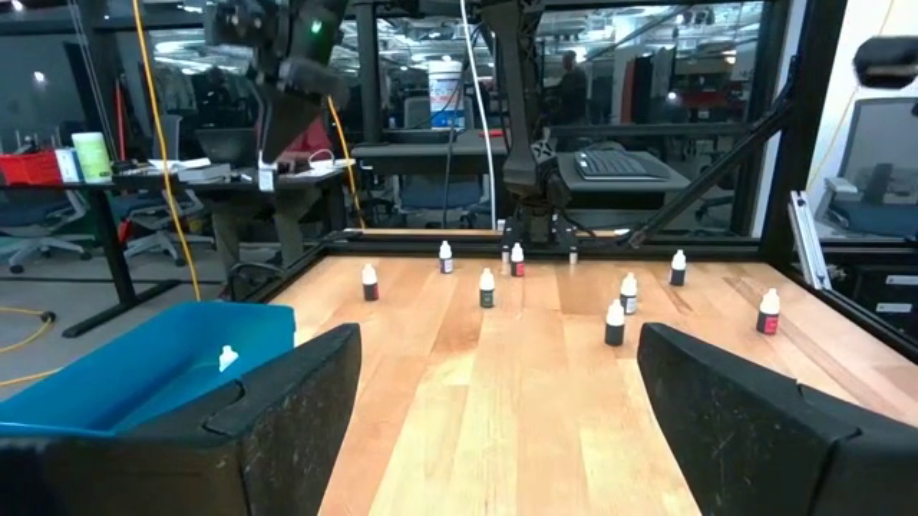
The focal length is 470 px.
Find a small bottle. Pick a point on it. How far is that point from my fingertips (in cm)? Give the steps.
Where the fingertips would meet: at (506, 343), depth ≈ 11.0 cm
Small bottle: at (769, 308), depth ≈ 49.8 cm
Ahead = object depth - fingertip depth = 49.8 - 11.0 = 38.8 cm
Right of the fingertips ≈ 32.2 cm
Down from the fingertips ≈ 3.1 cm
Straight-line distance = sqrt(ahead^2 + right^2 + down^2) = sqrt(38.8^2 + 32.2^2 + 3.1^2) = 50.5 cm
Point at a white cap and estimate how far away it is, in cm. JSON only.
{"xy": [617, 310], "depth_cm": 49.3}
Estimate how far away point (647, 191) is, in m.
1.052
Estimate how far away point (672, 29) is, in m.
2.683
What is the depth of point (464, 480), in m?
0.317
